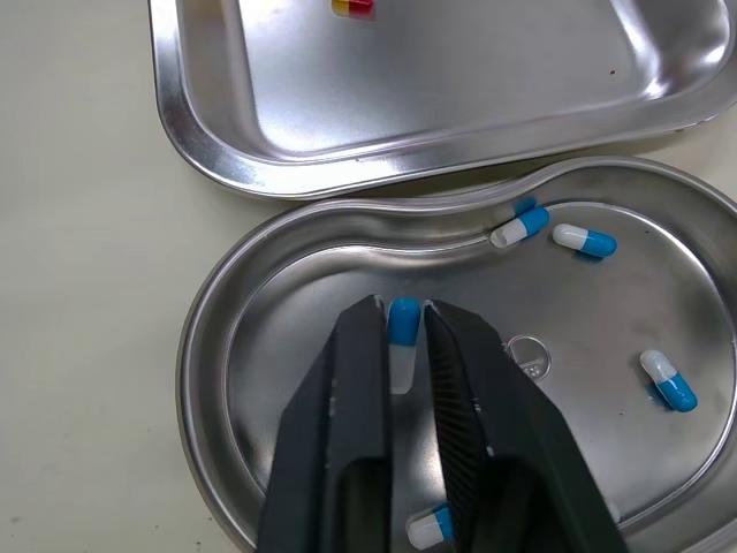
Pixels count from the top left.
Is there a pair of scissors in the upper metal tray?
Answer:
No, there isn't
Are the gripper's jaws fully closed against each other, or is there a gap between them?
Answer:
Slightly open, with a gap
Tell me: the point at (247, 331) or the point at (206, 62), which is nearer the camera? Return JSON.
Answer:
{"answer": "point at (247, 331)"}
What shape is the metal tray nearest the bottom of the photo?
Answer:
It is a curved kidney shape with a rounded rim.
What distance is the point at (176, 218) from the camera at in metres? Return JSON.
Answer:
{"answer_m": 0.166}
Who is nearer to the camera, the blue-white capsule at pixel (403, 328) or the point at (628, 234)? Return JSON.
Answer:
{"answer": "blue-white capsule at pixel (403, 328)"}
